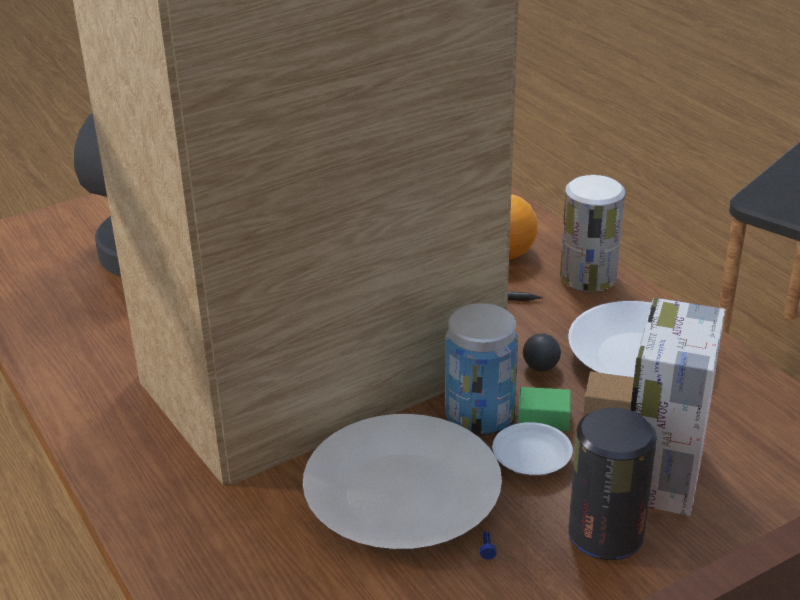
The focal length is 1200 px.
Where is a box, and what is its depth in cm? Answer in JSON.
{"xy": [677, 394], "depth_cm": 101.5}
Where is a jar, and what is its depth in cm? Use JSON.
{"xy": [481, 368], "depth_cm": 113.0}
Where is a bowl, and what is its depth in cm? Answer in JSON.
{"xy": [532, 448], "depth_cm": 115.7}
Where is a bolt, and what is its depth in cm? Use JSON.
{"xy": [487, 548], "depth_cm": 103.5}
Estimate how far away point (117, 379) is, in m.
1.267
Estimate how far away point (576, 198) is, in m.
1.330
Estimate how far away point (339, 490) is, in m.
1.109
